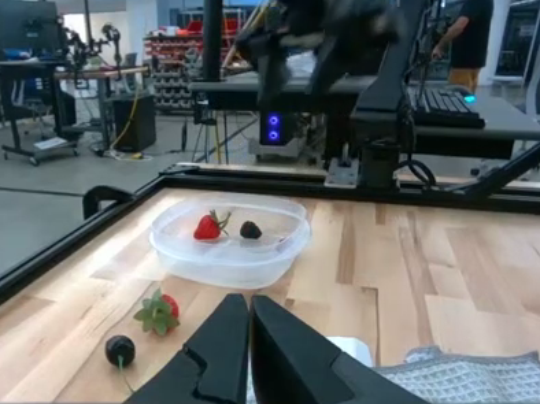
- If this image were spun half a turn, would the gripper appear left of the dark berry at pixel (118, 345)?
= yes
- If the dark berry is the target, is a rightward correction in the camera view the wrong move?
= yes
